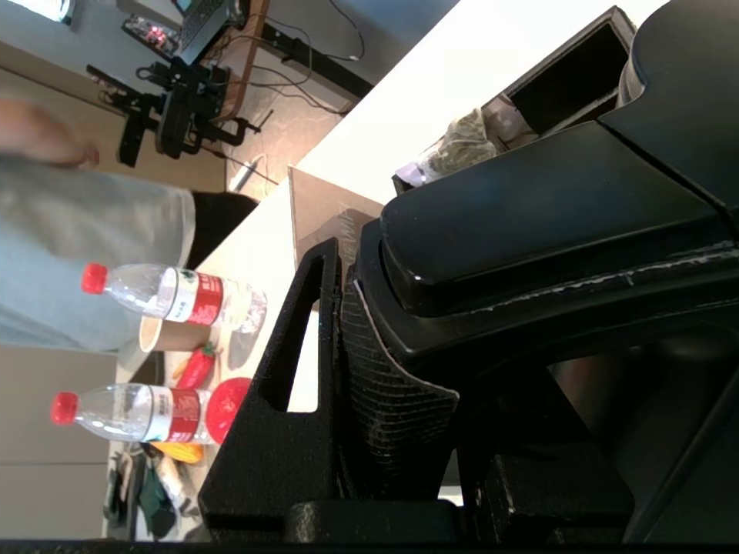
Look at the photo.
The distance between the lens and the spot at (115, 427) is 52.8 centimeters.
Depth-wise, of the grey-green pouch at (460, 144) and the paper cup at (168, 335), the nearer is the grey-green pouch.
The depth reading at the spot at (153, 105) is 145.1 centimeters.
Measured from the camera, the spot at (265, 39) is 136.4 centimeters away.
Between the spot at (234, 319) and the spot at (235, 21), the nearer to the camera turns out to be the spot at (234, 319).
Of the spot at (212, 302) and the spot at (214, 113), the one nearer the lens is the spot at (212, 302).
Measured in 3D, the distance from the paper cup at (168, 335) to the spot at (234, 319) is 12.0 centimeters.
